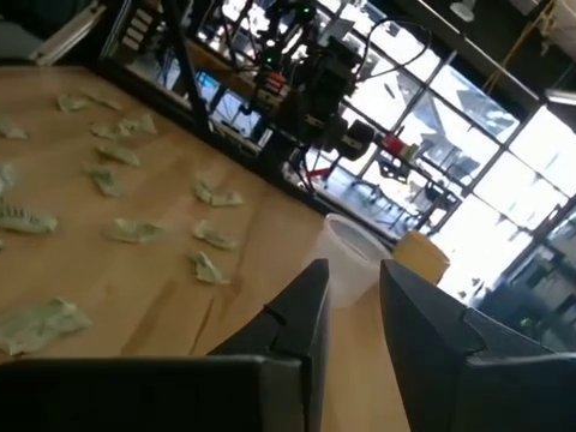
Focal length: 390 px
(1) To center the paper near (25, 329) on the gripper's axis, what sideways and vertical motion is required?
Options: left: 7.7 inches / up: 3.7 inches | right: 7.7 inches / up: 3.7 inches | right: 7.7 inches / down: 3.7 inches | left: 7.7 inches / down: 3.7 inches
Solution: left: 7.7 inches / down: 3.7 inches
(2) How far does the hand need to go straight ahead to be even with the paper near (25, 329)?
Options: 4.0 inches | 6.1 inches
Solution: 4.0 inches
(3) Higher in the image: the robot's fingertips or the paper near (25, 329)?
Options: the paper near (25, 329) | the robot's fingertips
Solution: the robot's fingertips
